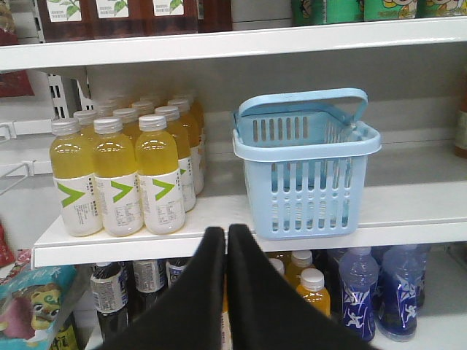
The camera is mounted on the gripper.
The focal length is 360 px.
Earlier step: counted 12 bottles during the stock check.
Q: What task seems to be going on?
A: The gripper seems to be handling or stocking items on store shelves.
Q: Would the gripper still be short of the basket located at (299, 189) after advancing 5.4 inches in the direction it points?
A: Yep
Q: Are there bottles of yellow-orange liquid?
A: Yes, on the shelves.
Q: In this picture, the basket located at (299, 189) is left of the gripper or right?
A: Right, I think.
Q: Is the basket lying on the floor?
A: No, it is on a shelf.
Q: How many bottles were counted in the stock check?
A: 12 bottles
